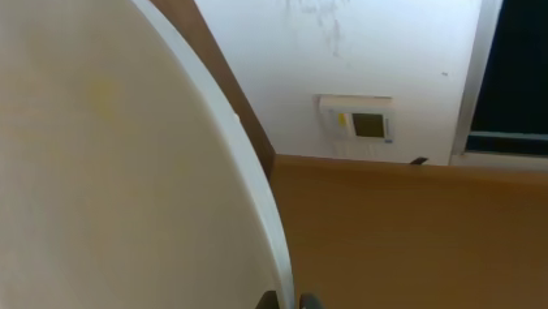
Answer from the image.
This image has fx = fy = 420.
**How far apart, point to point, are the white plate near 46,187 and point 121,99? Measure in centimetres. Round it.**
Approx. 4 centimeters

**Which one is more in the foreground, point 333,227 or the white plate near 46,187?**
The white plate near 46,187

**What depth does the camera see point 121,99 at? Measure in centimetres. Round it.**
Approx. 10 centimeters

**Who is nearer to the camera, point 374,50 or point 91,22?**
Point 91,22

